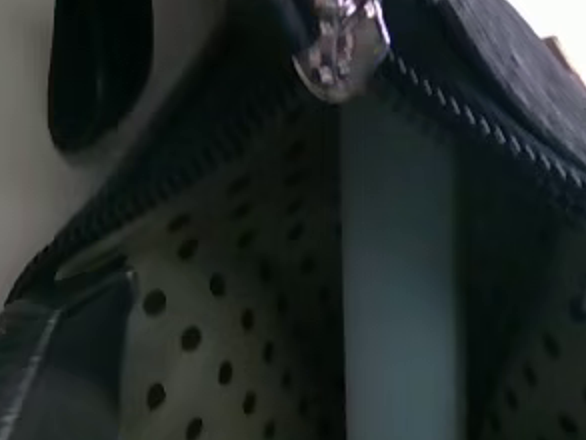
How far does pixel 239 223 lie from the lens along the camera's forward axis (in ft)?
0.340

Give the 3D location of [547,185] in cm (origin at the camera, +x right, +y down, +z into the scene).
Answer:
(2.2, -0.3, 6.8)

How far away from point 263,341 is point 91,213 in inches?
1.58

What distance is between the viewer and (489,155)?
0.223 ft

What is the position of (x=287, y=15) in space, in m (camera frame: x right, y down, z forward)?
(0.000, -0.017, 0.066)

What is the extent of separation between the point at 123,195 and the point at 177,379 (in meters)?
0.032

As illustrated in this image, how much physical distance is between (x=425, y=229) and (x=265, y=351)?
0.097 feet

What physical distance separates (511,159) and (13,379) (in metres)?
0.046

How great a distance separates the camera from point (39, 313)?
0.076 meters

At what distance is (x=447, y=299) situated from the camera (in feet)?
0.346

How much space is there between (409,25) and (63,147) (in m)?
0.067

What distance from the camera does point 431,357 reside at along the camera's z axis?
4.21 inches

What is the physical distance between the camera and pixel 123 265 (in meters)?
0.088

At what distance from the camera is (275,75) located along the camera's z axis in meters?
0.071

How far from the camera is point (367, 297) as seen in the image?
0.353 ft

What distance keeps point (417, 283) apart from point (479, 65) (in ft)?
0.144

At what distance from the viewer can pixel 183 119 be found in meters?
0.079

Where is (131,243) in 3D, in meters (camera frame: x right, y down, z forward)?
(-0.018, 0.003, 0.089)
